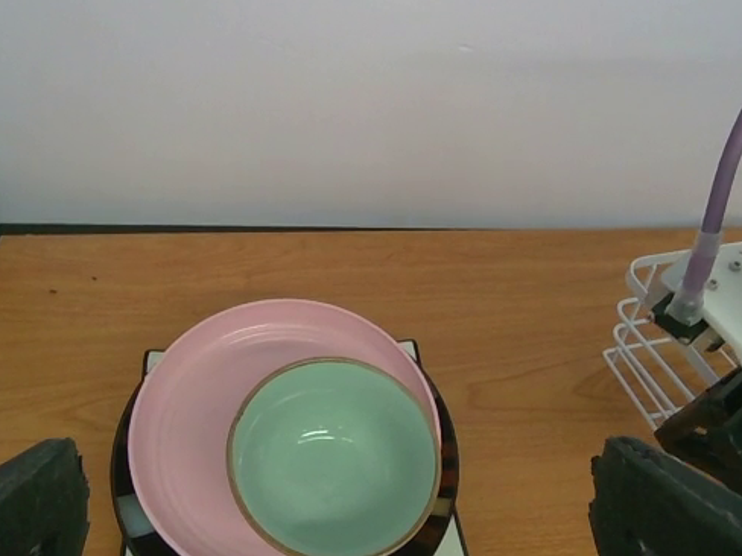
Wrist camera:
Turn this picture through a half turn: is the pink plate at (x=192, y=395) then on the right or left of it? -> right
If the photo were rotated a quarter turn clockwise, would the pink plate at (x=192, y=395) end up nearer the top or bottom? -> top
